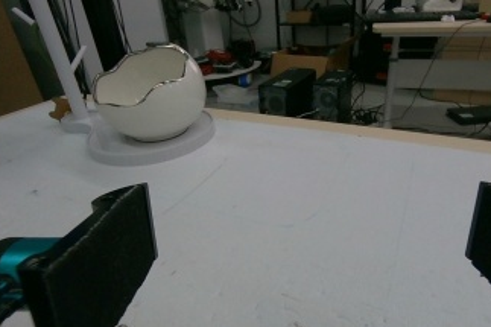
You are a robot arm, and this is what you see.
(1) What's the z-distance of the bowl @ (157, 111) from the camera in centimeters?
Solution: approximately 37.4 centimeters
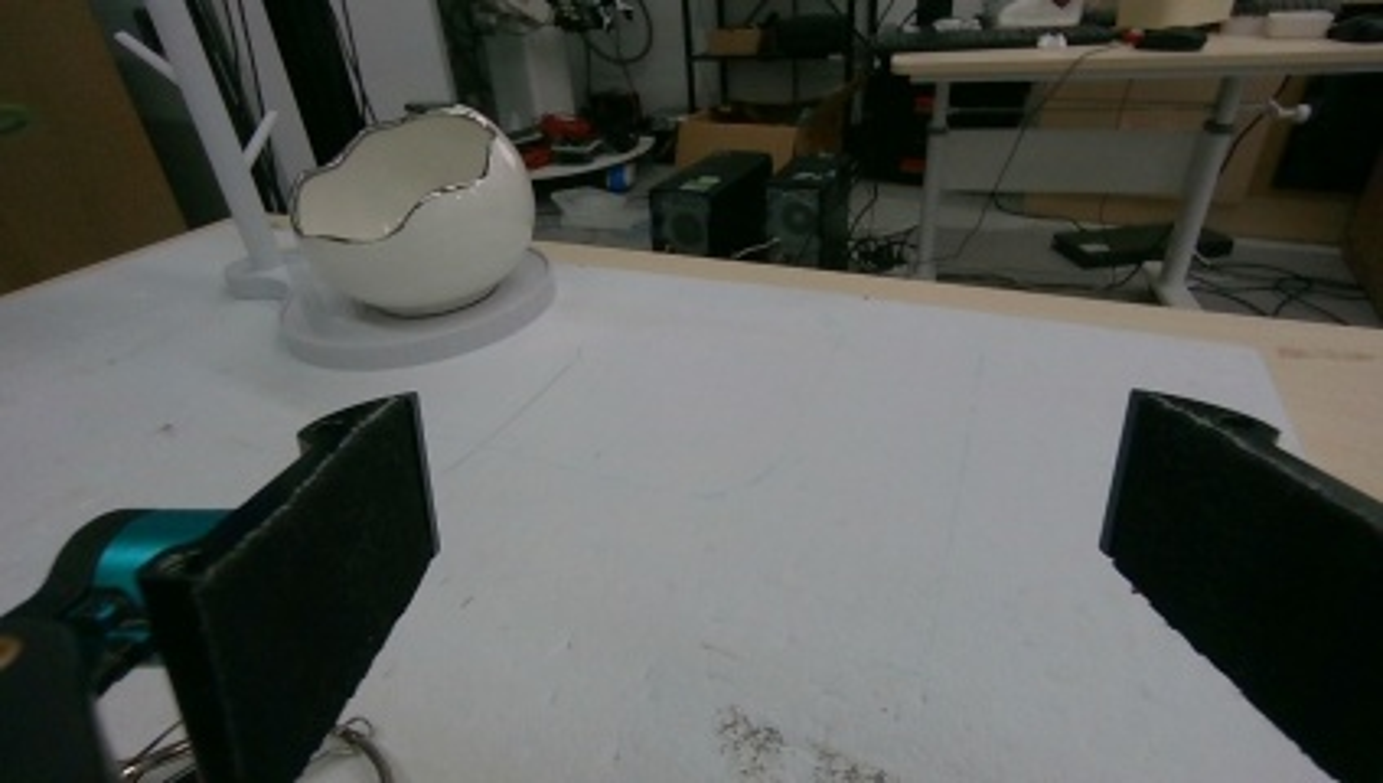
(2) What's the z-distance of the bowl @ (445, 230) from the camera in centimeters?
Solution: approximately 36.9 centimeters
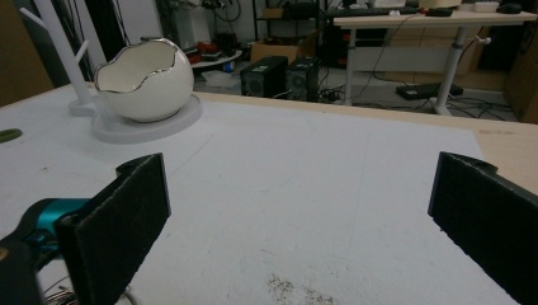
(3) What's the z-distance of the white bowl @ (145, 80) from the camera in centimeters?
Solution: approximately 34.9 centimeters
